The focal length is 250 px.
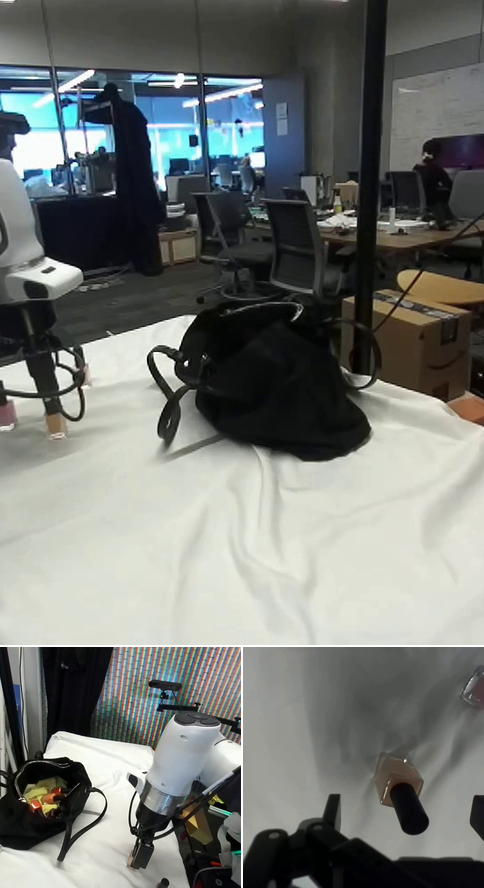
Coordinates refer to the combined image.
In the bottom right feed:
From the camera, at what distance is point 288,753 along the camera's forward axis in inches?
8.17

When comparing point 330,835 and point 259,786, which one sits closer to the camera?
point 330,835

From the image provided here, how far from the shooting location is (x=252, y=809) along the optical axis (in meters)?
0.227

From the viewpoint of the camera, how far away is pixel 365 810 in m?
0.234

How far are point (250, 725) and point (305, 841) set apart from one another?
126 millimetres

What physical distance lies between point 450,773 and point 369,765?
0.075 metres

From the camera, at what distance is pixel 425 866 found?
0.092 m

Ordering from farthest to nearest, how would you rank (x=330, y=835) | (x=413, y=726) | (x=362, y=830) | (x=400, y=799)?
(x=362, y=830), (x=413, y=726), (x=400, y=799), (x=330, y=835)

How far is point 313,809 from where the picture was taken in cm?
23.1

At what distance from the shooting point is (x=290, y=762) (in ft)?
0.693

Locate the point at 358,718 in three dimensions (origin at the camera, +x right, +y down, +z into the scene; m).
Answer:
(-0.004, -0.040, 0.199)

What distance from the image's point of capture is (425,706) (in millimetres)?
198

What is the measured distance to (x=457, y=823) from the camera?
24.7 centimetres

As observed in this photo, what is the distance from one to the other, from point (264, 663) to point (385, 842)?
0.195 meters

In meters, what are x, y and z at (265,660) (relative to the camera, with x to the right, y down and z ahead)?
(-0.071, -0.078, 0.178)

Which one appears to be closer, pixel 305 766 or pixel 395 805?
pixel 395 805

